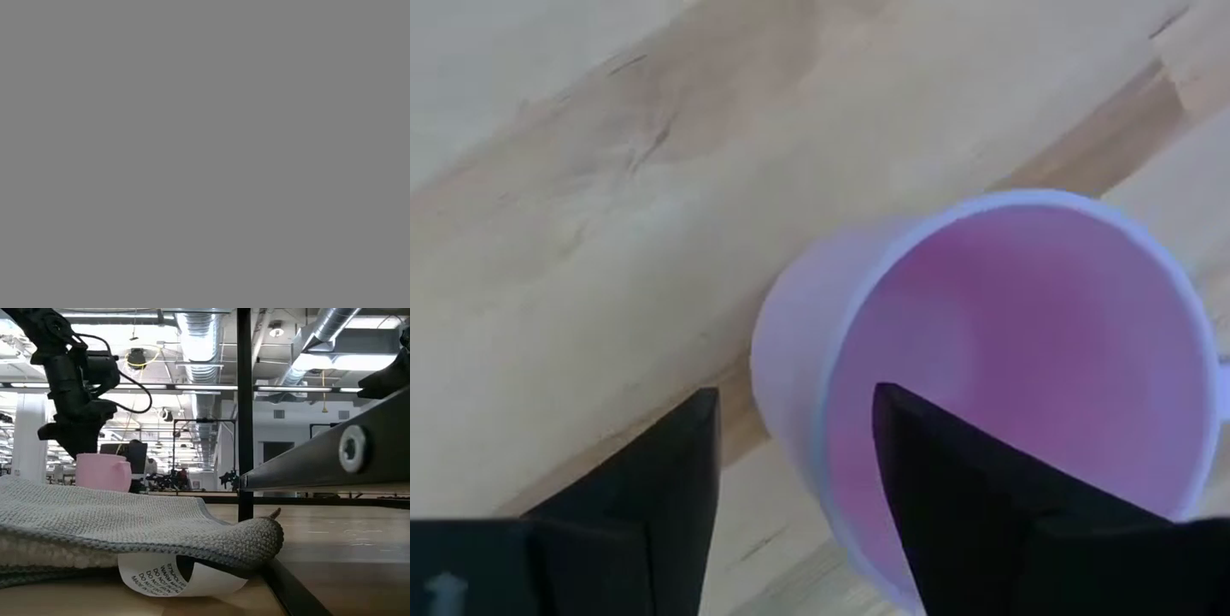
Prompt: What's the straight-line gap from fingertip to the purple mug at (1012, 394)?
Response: Around 80 millimeters to the purple mug at (1012, 394).

